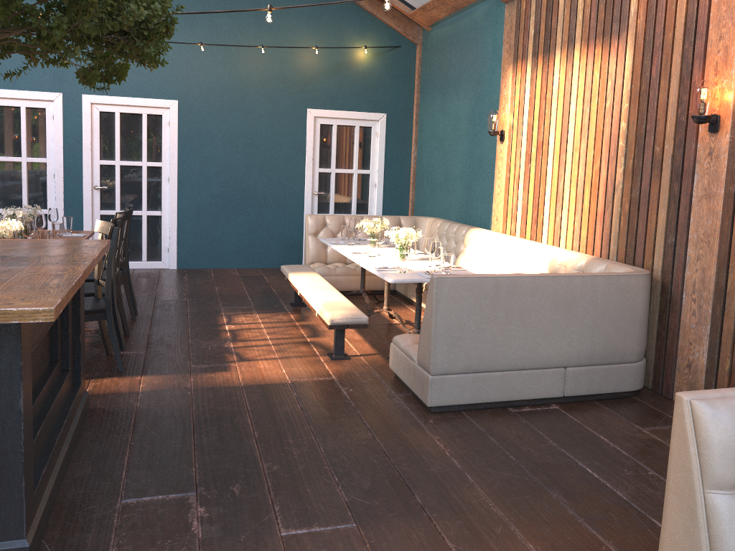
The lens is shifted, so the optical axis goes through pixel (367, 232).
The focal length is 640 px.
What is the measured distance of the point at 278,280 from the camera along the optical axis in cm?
797

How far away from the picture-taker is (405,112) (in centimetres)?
910

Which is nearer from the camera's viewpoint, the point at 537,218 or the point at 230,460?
the point at 230,460

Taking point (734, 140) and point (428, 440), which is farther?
point (734, 140)

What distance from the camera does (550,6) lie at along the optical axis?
5.75m

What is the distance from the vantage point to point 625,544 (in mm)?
2610

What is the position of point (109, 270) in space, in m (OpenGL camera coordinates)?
(-1.76, -0.26, -4.32)

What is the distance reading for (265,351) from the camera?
5005 mm

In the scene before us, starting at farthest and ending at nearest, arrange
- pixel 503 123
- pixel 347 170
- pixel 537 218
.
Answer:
1. pixel 347 170
2. pixel 503 123
3. pixel 537 218

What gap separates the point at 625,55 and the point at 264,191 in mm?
5187

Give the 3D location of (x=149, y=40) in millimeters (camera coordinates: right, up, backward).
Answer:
(-1098, 969, -3202)

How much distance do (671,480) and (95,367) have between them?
382 centimetres

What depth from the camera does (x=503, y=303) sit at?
393cm

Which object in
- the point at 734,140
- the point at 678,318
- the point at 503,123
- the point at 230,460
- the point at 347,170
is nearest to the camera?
the point at 230,460

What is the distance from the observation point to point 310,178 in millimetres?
8815

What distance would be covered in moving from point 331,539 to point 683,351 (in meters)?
2.82

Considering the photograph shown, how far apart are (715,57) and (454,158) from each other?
404 cm

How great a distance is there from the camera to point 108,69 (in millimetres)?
3627

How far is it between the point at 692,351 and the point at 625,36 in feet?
7.67

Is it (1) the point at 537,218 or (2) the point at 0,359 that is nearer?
(2) the point at 0,359

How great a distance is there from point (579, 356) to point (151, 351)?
3.13 m

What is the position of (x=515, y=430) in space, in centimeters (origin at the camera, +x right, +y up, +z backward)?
(86, -115, -370)

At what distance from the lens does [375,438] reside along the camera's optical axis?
3.53 meters
